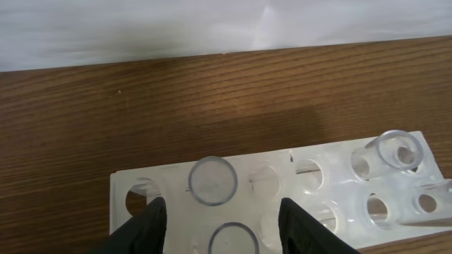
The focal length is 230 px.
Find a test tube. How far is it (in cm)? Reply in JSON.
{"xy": [391, 155], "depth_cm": 13.1}
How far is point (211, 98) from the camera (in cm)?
24.0
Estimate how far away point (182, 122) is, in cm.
22.7
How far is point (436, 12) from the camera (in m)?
0.268
